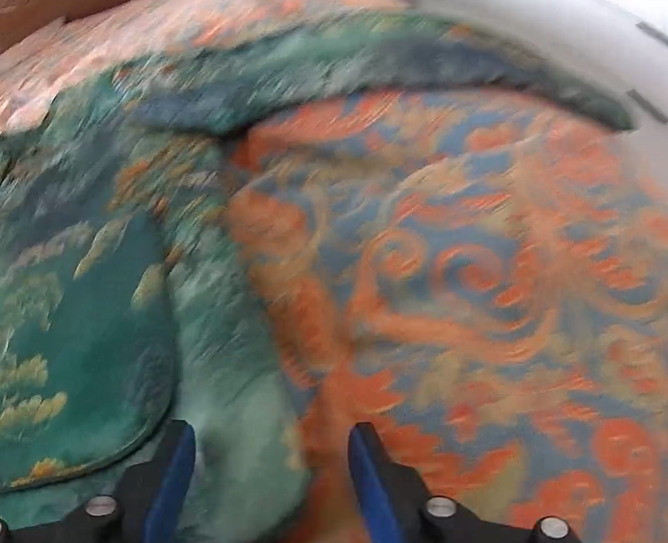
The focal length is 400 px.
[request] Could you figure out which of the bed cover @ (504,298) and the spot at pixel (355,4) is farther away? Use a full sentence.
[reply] Looking at the bed cover @ (504,298) and the spot at pixel (355,4), the one further back is the spot at pixel (355,4).
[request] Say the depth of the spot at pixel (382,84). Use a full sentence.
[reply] The estimated depth of the spot at pixel (382,84) from the camera is 0.261 meters.
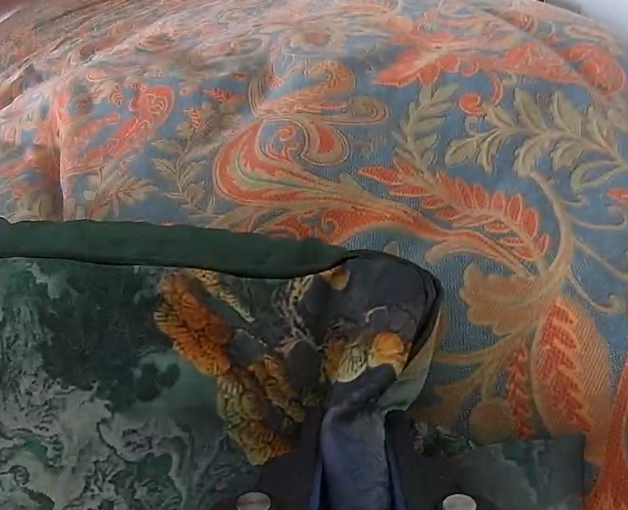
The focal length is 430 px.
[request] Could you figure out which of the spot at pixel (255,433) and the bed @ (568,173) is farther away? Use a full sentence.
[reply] Looking at the spot at pixel (255,433) and the bed @ (568,173), the one further back is the bed @ (568,173).
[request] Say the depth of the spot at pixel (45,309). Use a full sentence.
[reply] The estimated depth of the spot at pixel (45,309) from the camera is 0.114 meters.
